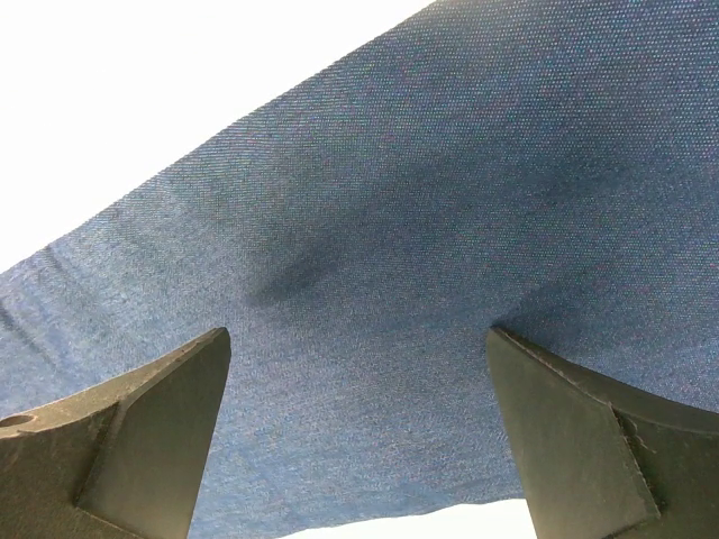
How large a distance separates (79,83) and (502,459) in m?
0.201

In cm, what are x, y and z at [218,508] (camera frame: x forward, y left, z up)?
(24.5, 8.2, -13.2)

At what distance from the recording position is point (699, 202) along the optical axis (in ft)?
0.372

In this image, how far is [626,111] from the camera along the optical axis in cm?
10.6

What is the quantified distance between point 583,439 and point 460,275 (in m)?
0.062

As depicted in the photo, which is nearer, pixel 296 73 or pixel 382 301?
pixel 296 73

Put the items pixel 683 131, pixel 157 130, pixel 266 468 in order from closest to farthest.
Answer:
pixel 683 131, pixel 157 130, pixel 266 468

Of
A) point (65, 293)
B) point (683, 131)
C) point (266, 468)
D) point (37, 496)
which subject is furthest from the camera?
point (266, 468)

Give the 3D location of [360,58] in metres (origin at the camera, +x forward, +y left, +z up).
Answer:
(0.115, 0.001, 0.056)

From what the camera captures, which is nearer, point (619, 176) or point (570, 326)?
point (619, 176)

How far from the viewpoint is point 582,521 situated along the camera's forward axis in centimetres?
8.9

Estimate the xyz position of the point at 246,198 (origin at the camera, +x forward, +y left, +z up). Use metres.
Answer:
(0.143, 0.038, 0.024)

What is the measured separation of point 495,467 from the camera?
179 millimetres

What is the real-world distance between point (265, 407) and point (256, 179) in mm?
104

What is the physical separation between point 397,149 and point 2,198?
0.153 meters

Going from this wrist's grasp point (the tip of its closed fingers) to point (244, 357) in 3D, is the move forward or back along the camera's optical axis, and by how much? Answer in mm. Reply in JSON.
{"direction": "forward", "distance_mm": 31}

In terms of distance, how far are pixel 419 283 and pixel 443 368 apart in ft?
0.120

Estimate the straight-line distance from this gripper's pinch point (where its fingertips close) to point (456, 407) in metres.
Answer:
0.050

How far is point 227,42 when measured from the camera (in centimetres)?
12.0

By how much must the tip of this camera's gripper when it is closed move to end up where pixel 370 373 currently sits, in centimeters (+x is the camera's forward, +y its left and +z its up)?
(2.0, -0.4, -1.5)

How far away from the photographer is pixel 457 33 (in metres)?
0.106

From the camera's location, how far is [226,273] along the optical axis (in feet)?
0.526

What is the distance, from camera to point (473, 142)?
4.65 inches

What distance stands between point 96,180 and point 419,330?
0.408 ft

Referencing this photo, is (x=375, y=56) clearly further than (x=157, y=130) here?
No

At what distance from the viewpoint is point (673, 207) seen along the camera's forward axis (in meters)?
0.115

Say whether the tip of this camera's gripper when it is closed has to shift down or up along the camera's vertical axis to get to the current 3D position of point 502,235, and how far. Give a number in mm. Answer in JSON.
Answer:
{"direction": "up", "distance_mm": 34}
